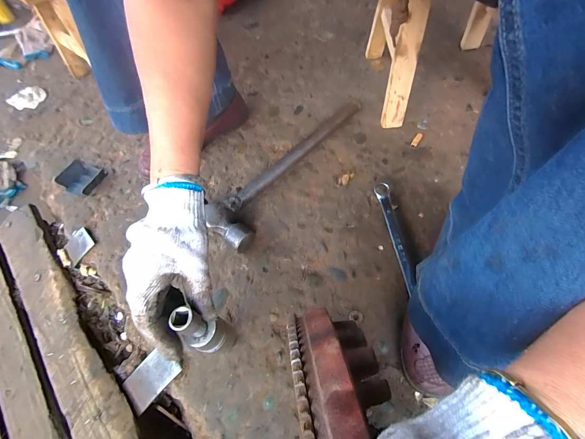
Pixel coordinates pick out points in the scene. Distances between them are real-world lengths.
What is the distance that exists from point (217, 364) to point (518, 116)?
38.7 cm

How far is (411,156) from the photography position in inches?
21.47

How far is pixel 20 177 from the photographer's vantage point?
0.769 m

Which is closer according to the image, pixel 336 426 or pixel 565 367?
pixel 565 367

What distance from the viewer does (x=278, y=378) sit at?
0.366m

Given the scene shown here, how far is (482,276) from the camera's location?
191 millimetres

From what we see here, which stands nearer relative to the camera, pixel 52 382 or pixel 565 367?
pixel 565 367

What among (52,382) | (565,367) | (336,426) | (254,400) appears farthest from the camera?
(52,382)

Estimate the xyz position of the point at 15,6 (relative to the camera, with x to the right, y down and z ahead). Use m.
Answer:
(-0.924, -0.711, 1.010)

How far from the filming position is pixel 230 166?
0.564 m

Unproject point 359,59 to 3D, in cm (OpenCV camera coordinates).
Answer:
(15.9, -38.1, 72.1)

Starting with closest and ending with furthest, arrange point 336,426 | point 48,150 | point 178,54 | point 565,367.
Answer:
1. point 565,367
2. point 336,426
3. point 178,54
4. point 48,150

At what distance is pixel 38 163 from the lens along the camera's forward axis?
610mm

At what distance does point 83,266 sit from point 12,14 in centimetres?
111.6

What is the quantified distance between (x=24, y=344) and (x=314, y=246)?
440mm

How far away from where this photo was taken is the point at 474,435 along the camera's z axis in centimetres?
13.0

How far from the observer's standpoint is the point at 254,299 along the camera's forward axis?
1.382 ft

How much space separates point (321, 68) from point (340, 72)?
0.150 ft

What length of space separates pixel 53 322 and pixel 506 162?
572 millimetres

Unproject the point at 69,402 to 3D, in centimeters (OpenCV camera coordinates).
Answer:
(-27.6, 22.6, 37.4)

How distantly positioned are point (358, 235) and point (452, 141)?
272 mm

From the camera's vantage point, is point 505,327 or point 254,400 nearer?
point 505,327

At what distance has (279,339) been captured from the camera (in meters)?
0.393
